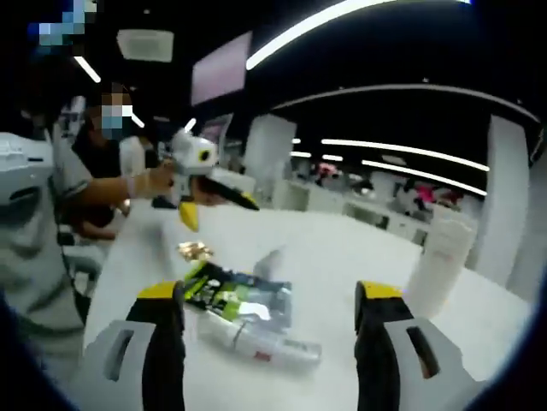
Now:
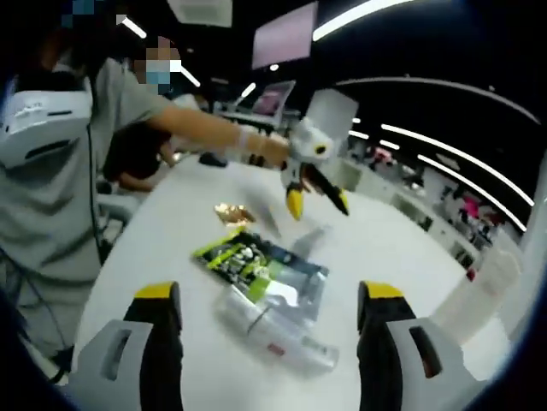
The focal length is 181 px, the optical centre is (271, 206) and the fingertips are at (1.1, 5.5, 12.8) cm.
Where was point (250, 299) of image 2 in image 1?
[227, 319]
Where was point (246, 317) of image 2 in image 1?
[227, 333]
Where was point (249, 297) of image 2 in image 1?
[225, 318]
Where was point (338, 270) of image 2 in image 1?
[302, 282]
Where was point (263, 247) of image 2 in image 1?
[227, 275]
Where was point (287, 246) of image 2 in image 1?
[249, 271]
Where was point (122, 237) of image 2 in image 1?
[99, 282]
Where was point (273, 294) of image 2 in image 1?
[245, 313]
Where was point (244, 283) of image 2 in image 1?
[218, 308]
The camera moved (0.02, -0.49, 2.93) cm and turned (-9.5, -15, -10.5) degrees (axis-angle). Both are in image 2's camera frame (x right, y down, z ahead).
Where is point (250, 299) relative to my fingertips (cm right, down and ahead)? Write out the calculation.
Same point in image 1: (227, 319)
Lens distortion: too large to triangulate
Depth by eye: about 17.0 cm
Right of the camera: about -2.2 cm
Down from the camera: about 9.7 cm
From the fingertips = (right, down, depth) - fingertips = (-2.2, 9.7, 17.0) - (1.1, 5.5, 12.8) = (-3.3, 4.2, 4.2) cm
If I closed now, would that point be between the fingertips? no
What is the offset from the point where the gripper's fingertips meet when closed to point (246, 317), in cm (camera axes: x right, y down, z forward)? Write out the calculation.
Same point in image 1: (227, 333)
Lens distortion: too large to triangulate
Depth by eye: about 13.7 cm
Right of the camera: about -2.2 cm
Down from the camera: about 9.7 cm
From the fingertips = (right, down, depth) - fingertips = (-2.2, 9.7, 13.7) - (1.1, 5.5, 12.8) = (-3.3, 4.2, 0.9) cm
If I closed now, would that point be between the fingertips? no
